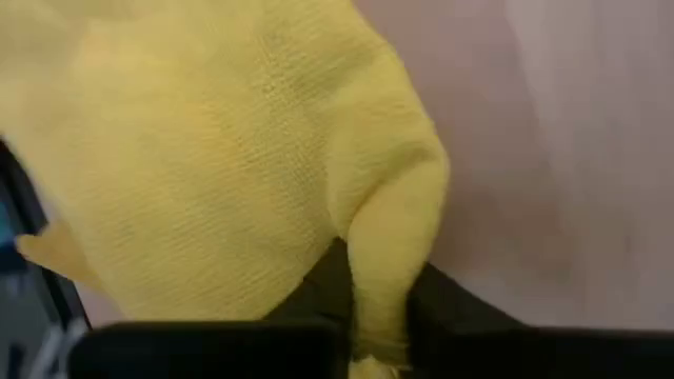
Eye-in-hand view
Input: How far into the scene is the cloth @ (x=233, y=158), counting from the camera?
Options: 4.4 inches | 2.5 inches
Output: 4.4 inches
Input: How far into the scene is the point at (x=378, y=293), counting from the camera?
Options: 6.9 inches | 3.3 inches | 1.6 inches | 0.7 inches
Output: 3.3 inches
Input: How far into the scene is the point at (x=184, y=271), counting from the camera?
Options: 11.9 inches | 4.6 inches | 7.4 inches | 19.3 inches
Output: 4.6 inches
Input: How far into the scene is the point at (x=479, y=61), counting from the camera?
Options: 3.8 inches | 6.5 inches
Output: 3.8 inches
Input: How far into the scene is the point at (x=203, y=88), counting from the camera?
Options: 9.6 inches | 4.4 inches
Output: 4.4 inches
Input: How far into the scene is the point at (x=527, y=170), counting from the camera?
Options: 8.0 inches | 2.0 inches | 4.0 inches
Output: 4.0 inches
